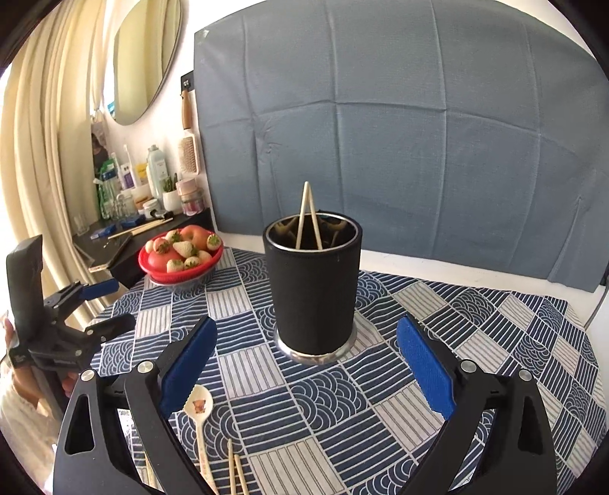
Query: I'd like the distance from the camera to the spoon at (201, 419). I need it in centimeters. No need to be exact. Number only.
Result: 20
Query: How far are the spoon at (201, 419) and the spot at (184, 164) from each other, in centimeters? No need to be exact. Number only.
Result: 63
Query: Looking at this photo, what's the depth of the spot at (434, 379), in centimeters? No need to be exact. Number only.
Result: 7
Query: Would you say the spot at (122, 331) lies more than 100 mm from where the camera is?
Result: yes
